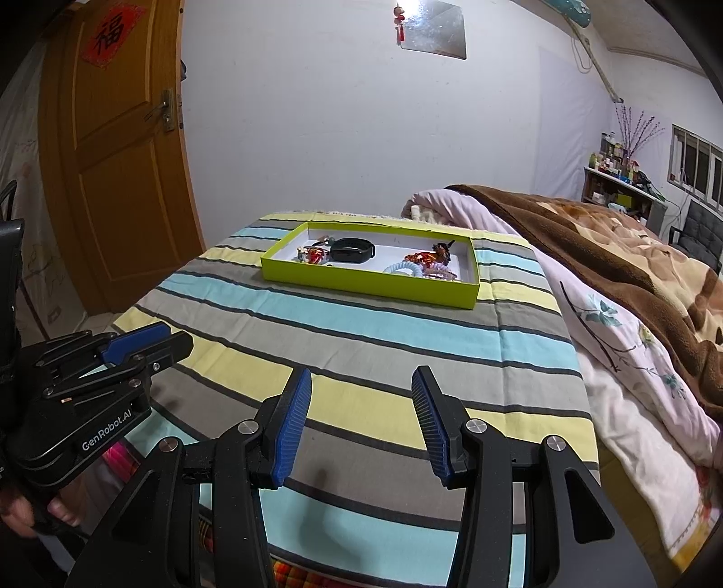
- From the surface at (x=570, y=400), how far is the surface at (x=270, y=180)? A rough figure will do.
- ~56 inches.
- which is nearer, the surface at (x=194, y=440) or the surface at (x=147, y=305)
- The surface at (x=194, y=440).
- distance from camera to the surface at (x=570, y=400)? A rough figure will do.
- ~7 inches.
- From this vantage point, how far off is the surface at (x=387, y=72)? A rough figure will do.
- ~40 inches.
